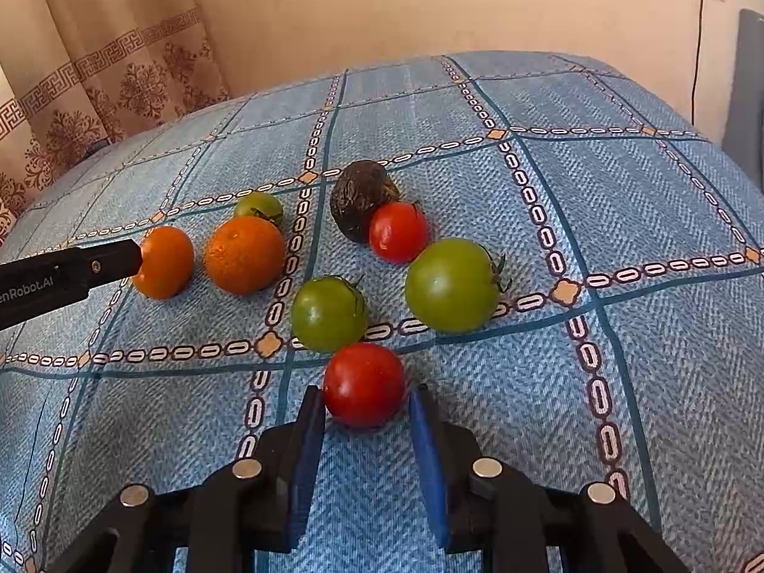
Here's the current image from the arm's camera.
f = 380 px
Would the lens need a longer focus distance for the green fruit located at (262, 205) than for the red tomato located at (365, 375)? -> Yes.
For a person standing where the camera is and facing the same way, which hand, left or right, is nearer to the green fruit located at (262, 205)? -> Left.
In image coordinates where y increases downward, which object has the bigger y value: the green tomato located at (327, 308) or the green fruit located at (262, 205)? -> The green tomato.
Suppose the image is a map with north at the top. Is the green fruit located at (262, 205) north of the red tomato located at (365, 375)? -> Yes.
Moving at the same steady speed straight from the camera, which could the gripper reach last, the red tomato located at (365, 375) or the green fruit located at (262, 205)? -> The green fruit.
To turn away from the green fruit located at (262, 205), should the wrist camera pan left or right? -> Right.
